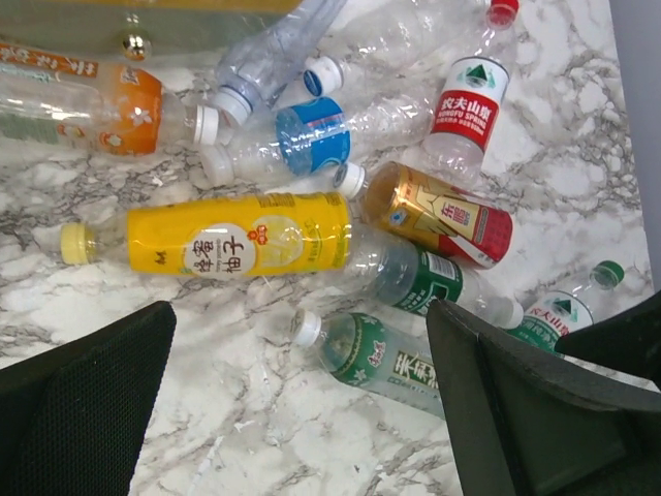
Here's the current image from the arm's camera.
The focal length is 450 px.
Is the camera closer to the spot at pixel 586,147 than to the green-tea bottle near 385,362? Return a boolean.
False
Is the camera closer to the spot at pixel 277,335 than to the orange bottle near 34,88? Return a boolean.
False
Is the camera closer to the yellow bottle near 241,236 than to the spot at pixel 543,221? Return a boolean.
True
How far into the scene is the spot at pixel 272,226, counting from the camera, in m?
The depth is 0.342 m.
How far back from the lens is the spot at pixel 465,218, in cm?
It's roughly 42.4 cm from the lens.
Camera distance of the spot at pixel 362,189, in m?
It's roughly 0.407 m from the lens.
